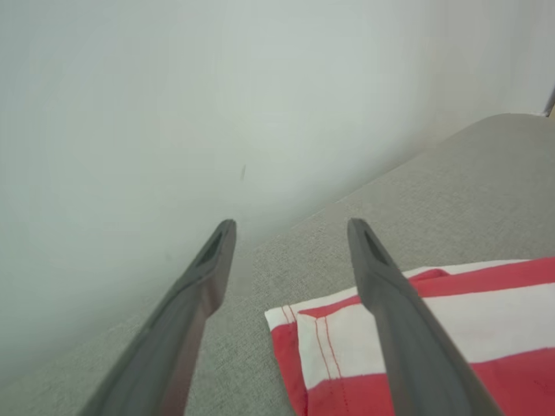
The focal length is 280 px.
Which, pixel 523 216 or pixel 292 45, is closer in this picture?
pixel 523 216

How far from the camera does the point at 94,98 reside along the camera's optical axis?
251 millimetres

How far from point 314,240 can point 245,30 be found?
0.742ft

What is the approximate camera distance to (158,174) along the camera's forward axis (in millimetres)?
311

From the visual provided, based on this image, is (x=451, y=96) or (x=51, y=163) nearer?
(x=51, y=163)

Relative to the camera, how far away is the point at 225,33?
11.25 inches

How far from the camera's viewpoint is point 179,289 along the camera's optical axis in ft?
0.262

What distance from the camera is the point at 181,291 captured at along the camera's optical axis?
0.262ft

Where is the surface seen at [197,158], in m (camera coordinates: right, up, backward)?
(-0.091, 0.056, -0.327)

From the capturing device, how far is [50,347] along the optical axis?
0.326 metres

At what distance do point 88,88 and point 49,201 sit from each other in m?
0.111

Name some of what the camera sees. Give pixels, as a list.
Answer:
- garment [526,311]

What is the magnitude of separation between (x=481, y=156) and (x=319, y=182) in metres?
0.226

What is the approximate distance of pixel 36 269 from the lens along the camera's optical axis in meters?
0.284

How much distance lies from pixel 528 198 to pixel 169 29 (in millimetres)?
406

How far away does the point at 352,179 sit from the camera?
0.497m

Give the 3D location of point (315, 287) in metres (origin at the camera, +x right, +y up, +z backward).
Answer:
(0.031, -0.064, -0.223)

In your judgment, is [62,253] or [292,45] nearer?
[62,253]
